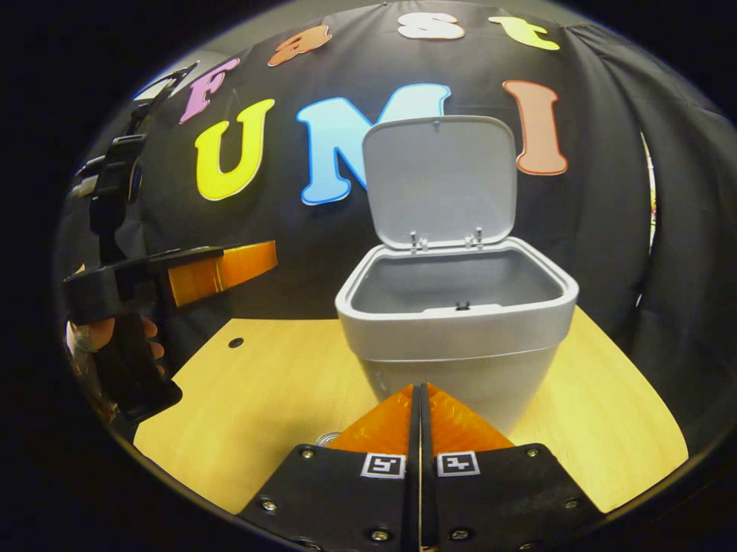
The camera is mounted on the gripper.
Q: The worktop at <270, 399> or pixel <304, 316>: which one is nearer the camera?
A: Should be the worktop at <270, 399>.
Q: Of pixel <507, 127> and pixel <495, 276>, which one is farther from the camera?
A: I'd go with pixel <495, 276>.
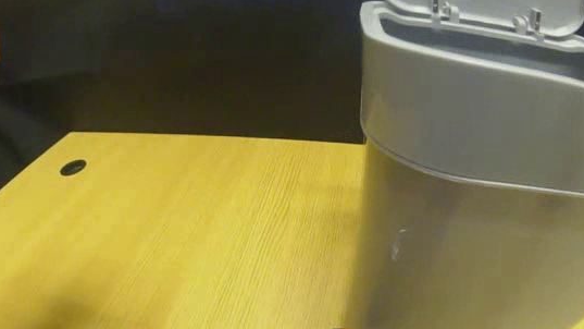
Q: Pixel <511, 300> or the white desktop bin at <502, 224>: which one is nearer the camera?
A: Should be the white desktop bin at <502, 224>.
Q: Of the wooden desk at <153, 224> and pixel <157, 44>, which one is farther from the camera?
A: I'd go with pixel <157, 44>.
